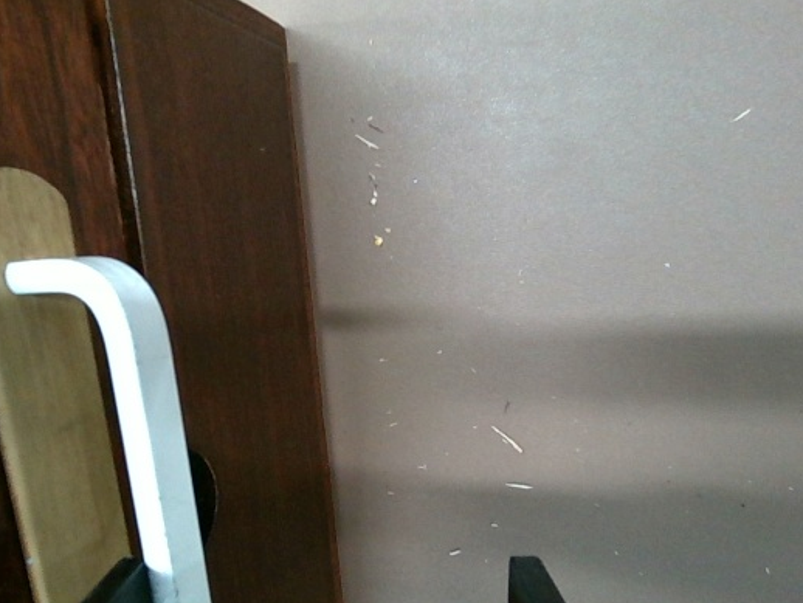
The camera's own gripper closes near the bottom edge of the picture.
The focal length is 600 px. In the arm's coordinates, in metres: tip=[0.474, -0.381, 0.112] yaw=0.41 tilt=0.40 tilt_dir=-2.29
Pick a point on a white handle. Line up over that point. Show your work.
White handle: pixel (149, 482)
Spot straight below the gripper: (442, 423)
Gap right in the image ≈ -0.027 m
Gap up in the image ≈ 0.040 m, after correcting for the viewing angle (in raw pixels, the point is below the landing spot)
Image right, in the arm's axes = (cos(yaw), sin(yaw)) = (cos(0.41), sin(0.41)) = (0.917, 0.399)
Image up, in the arm's axes = (-sin(yaw), cos(yaw)) = (-0.399, 0.917)
Move = gap right × image right + gap up × image up = -0.027 × (0.917, 0.399) + 0.040 × (-0.399, 0.917) = (-0.041, 0.026) m
New position = tip + move = (0.474, -0.381) + (-0.041, 0.026) = (0.433, -0.355) m
Distance to move = √((-0.041)² + 0.026²) = 0.049 m
Lined up before the move (within 0.02 m)? 0.049 ≥ 0.02, so no
